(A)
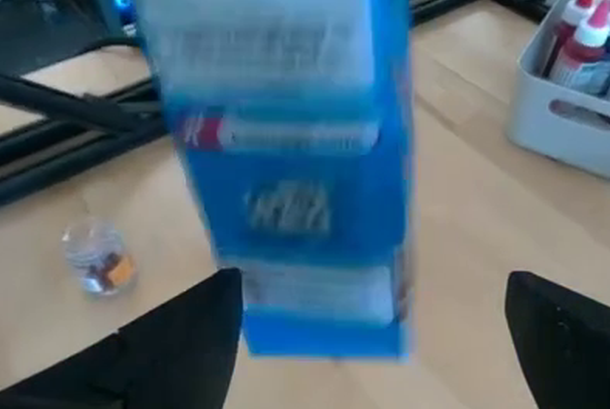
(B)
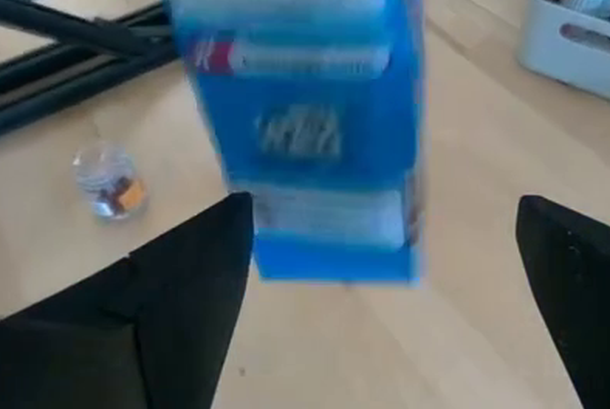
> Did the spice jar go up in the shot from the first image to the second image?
Yes
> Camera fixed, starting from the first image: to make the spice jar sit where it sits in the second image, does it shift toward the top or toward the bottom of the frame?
Toward the top
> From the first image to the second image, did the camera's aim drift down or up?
Down
